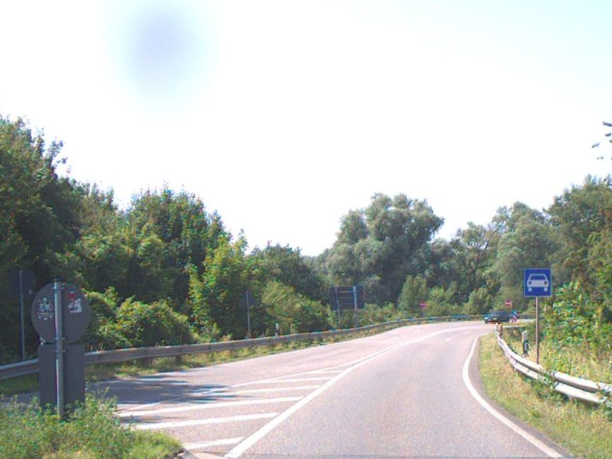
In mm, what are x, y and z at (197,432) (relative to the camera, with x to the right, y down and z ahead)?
(-1391, 2489, 15767)

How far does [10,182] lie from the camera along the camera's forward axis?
123 ft

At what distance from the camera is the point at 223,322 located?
67841 mm

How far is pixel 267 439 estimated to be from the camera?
14.8 m

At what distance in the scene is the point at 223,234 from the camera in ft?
247

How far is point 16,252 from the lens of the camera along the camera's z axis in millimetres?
38783

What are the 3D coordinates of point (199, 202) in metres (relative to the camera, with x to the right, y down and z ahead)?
(-6.58, -1.58, 77.21)

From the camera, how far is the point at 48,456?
10.9 meters

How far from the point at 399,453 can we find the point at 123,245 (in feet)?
191

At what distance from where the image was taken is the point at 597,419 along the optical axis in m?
17.1

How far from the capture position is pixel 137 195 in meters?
62.7

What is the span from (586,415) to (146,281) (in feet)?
149

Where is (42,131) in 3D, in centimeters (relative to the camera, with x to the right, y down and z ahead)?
(-896, -315, 4257)

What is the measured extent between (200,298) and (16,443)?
2258 inches

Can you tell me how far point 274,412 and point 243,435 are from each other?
12.8 ft

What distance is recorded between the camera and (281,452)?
44.3ft

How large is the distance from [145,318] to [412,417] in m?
35.4
